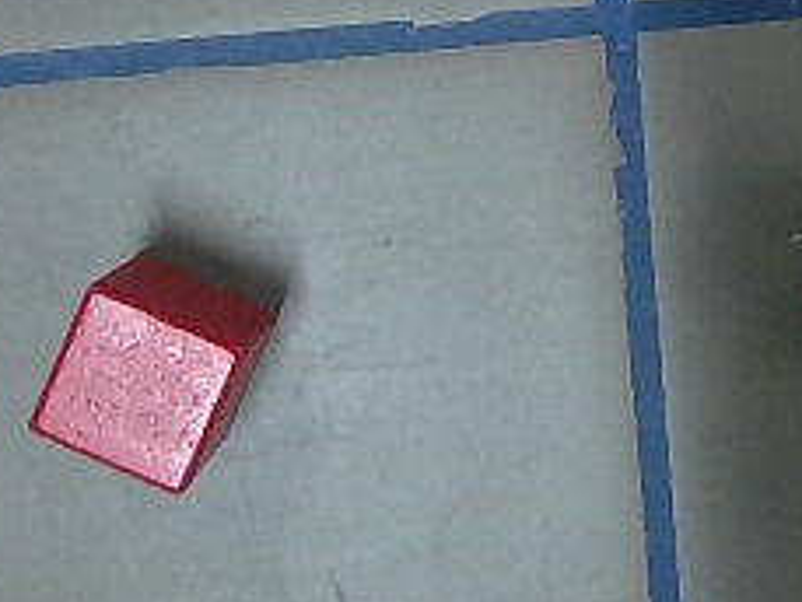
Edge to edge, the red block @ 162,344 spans 53mm.
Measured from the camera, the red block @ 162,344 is 466mm away.
